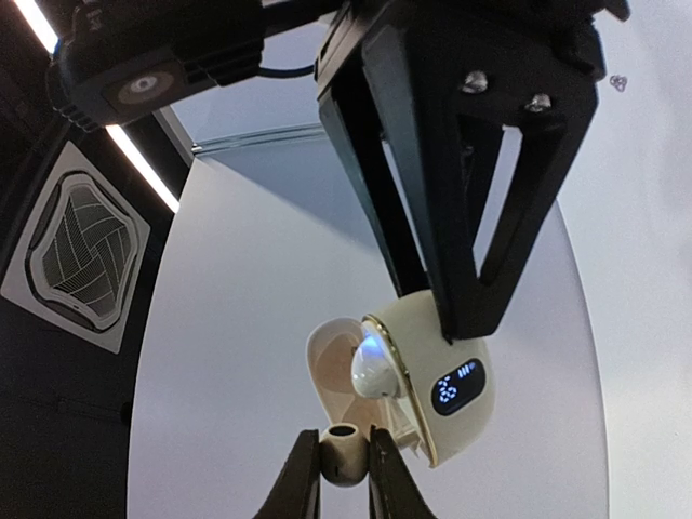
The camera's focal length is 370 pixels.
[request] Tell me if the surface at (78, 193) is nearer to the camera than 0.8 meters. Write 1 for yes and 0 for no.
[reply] 0
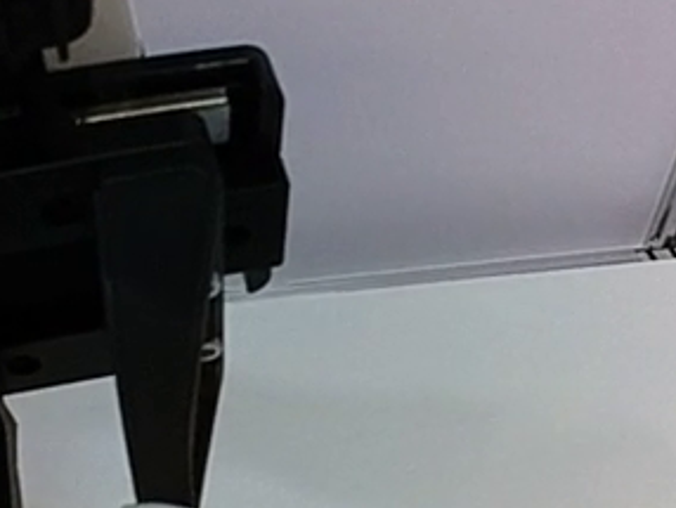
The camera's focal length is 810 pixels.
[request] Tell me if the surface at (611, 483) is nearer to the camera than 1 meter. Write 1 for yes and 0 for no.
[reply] 1
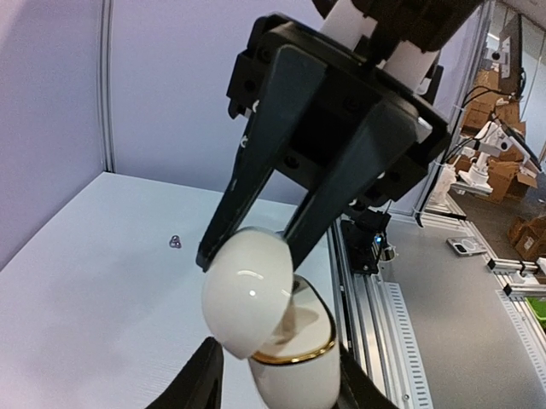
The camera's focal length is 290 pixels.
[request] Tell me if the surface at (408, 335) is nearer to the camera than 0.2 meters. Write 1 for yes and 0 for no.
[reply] 0
